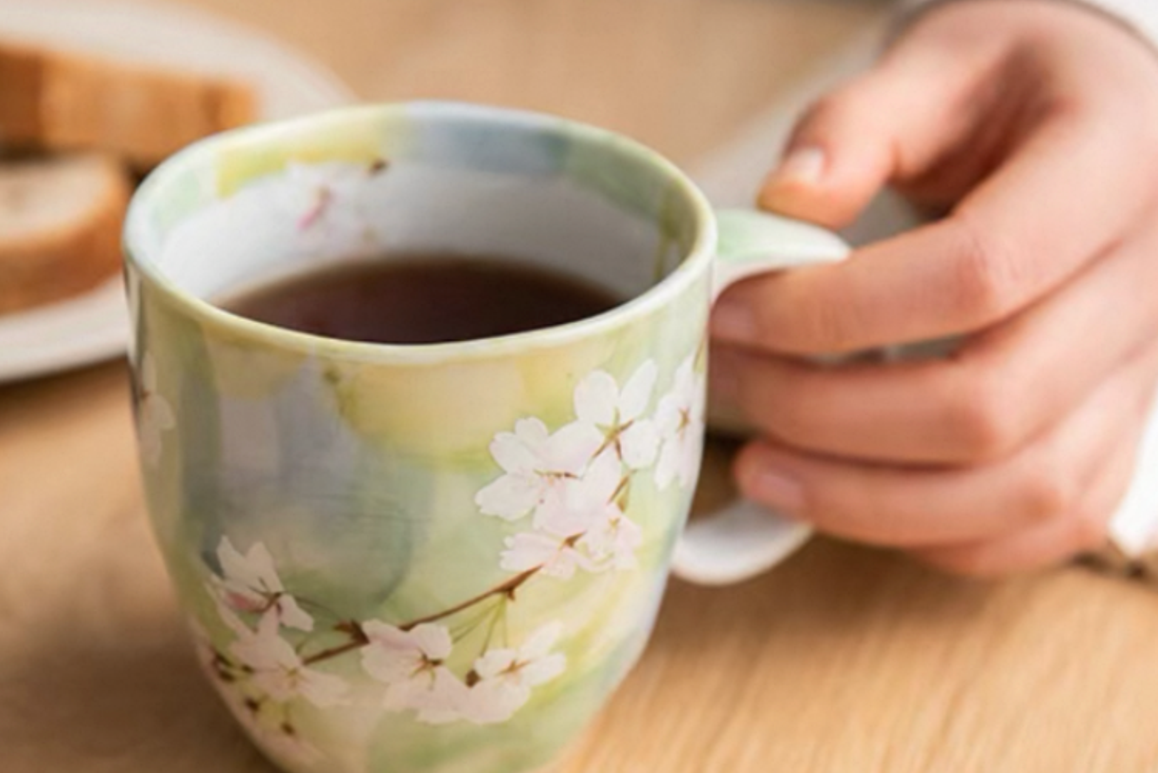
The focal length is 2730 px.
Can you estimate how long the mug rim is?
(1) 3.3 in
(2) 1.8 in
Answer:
(1) 3.3 in
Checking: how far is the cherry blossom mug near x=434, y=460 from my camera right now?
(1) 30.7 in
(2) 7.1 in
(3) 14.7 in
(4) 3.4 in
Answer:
(3) 14.7 in
